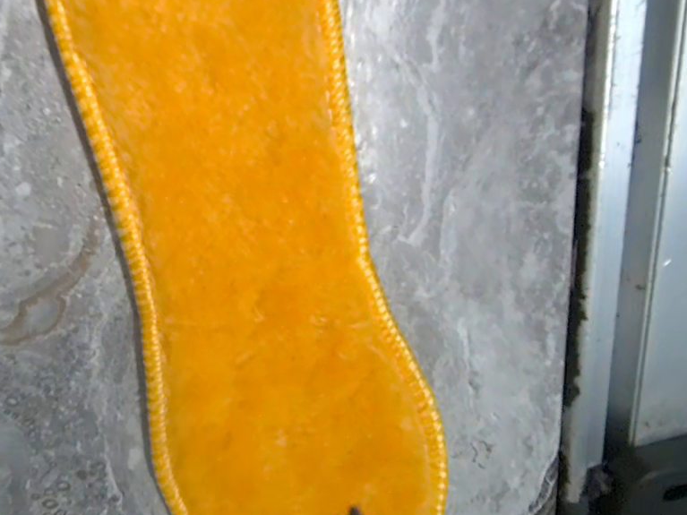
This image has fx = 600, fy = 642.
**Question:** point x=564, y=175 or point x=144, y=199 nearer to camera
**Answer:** Closer: point x=144, y=199

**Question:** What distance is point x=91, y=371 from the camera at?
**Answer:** Somewhere near 15.0 cm.

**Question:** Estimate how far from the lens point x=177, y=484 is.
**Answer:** 16.9 cm or so.

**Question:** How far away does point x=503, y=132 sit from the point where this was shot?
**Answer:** 16.7 cm, roughly.

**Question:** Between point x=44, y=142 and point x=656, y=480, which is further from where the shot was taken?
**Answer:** Probably point x=656, y=480.

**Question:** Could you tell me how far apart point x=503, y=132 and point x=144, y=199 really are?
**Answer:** The distance is about 9.1 cm.

